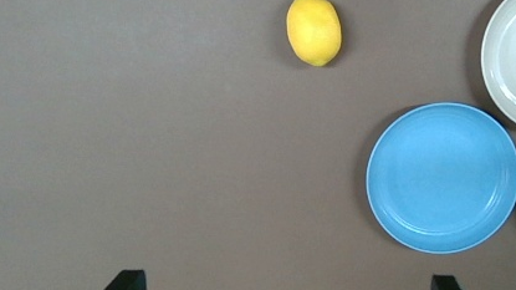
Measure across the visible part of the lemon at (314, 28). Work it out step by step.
Physical span ≈ 6.1 cm
Edges: (287, 28), (340, 28)
Span in pixels = 340 - 287 = 53 px
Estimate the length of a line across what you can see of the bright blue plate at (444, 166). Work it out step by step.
Physical span ≈ 19.7 cm
Edges: (443, 103), (443, 253)
Span in pixels = 253 - 103 = 150 px
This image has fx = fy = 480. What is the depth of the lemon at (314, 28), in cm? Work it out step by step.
Distance = focal length * physical span / span in pixels = 480 * 6.1 / 53 = 55.2 cm
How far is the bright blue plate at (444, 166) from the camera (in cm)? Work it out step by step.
Distance = focal length * physical span / span in pixels = 480 * 19.7 / 150 = 63.0 cm
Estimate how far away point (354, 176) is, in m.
0.64
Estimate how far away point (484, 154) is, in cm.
62.4
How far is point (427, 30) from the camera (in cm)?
61.6
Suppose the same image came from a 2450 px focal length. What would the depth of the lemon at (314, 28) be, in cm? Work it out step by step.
Distance = focal length * physical span / span in pixels = 2450 * 6.1 / 53 = 282.0 cm
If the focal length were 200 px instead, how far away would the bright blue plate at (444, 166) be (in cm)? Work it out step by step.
Distance = focal length * physical span / span in pixels = 200 * 19.7 / 150 = 26.3 cm
